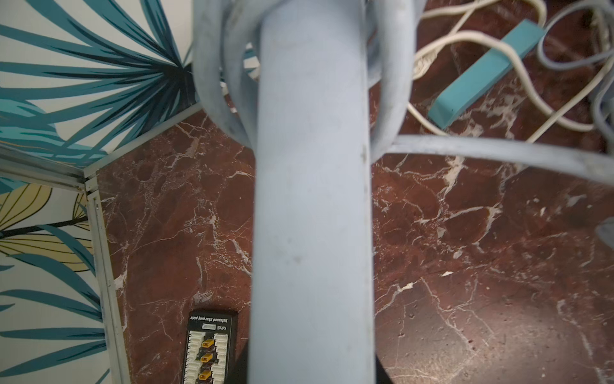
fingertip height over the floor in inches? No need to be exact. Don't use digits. nine inches
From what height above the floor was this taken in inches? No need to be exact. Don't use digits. thirteen inches
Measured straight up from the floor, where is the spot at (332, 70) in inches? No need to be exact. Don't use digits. eleven inches
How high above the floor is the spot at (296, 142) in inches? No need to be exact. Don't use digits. eleven inches
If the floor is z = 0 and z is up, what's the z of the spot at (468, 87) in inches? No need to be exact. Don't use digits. two inches
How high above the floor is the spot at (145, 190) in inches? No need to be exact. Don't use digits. zero inches
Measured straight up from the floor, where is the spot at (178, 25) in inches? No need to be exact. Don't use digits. four inches
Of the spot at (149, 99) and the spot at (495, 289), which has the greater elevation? the spot at (149, 99)
